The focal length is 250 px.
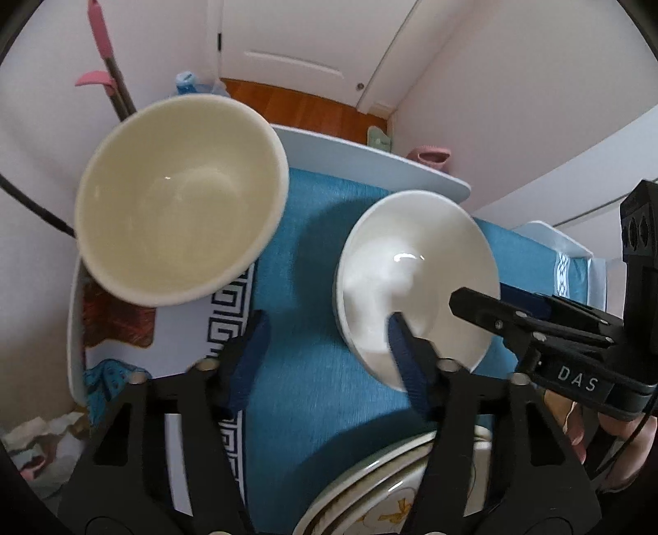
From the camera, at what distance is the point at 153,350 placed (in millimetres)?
128

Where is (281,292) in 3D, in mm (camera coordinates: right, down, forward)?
(-32, 23, 164)

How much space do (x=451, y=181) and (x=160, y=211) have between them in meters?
0.223

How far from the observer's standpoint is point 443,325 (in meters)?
0.169

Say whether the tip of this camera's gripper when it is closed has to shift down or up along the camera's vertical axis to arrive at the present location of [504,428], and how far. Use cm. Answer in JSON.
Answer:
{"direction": "down", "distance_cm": 2.0}

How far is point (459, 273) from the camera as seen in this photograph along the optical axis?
17.1 cm

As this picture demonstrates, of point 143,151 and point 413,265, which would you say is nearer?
point 143,151

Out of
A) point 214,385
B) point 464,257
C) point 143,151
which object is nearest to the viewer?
point 214,385

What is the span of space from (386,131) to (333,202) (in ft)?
4.188

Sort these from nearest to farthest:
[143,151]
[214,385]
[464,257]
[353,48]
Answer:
[214,385], [143,151], [464,257], [353,48]

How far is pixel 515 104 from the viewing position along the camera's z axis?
15.94 inches

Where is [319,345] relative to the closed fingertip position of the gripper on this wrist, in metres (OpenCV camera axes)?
(-0.006, 0.025, 0.034)

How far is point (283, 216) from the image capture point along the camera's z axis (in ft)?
0.571

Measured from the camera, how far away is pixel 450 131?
2.254 ft

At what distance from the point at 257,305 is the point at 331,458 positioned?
12.9cm

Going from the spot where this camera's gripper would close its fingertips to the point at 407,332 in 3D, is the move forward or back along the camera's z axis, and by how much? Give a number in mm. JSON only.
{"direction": "back", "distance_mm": 28}

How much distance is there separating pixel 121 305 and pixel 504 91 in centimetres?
81.4

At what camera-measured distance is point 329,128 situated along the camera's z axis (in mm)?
1131

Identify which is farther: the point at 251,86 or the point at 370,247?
the point at 251,86

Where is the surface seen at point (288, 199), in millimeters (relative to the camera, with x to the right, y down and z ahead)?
(-29, -42, 178)

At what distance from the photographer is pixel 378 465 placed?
116 millimetres

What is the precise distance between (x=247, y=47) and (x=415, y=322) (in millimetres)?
1302

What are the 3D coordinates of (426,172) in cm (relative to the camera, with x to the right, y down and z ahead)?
(7.7, -6.7, 18.2)

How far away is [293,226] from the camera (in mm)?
175

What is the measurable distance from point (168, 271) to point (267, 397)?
10.2 centimetres

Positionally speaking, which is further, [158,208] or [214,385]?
[158,208]

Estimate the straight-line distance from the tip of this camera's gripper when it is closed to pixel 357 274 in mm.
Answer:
51
